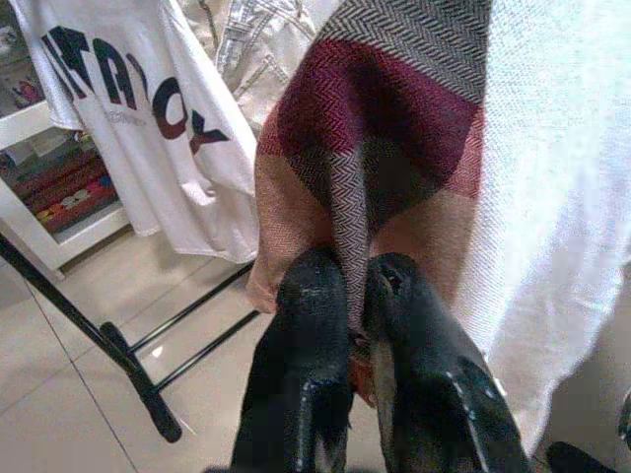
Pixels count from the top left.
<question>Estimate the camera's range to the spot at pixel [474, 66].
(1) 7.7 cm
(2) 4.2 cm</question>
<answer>(1) 7.7 cm</answer>
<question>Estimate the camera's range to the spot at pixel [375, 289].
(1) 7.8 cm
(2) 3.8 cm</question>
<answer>(1) 7.8 cm</answer>
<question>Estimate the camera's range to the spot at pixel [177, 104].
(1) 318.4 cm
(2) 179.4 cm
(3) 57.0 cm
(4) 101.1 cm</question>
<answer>(3) 57.0 cm</answer>
